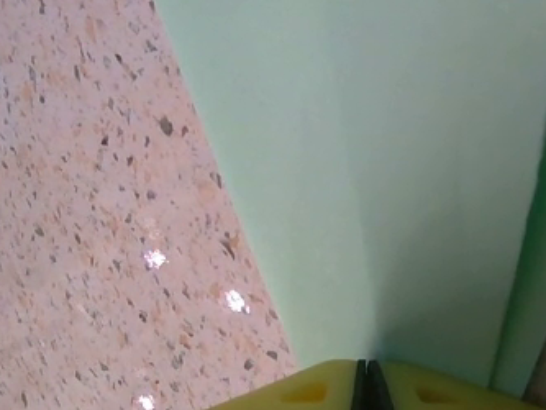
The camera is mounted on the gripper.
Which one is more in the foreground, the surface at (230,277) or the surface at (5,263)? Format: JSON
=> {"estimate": "surface at (230,277)"}
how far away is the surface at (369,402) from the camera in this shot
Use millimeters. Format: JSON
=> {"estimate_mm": 87}
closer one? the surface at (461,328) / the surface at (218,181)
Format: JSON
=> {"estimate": "surface at (461,328)"}
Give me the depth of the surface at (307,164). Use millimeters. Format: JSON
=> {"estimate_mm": 92}
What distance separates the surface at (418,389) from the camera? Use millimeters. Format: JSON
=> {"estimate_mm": 79}
